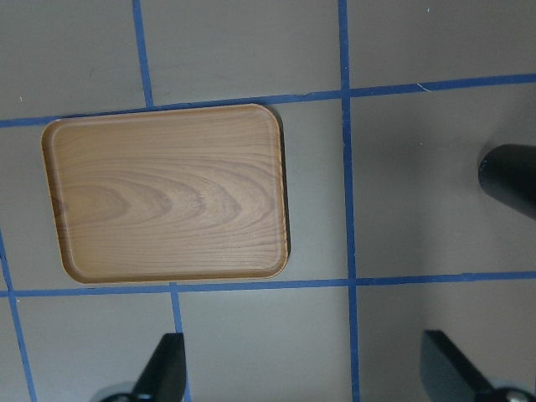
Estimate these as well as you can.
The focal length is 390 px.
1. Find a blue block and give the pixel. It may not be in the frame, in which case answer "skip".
skip
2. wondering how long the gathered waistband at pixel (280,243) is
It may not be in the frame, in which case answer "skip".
skip
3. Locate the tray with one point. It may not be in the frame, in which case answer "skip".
(168,193)
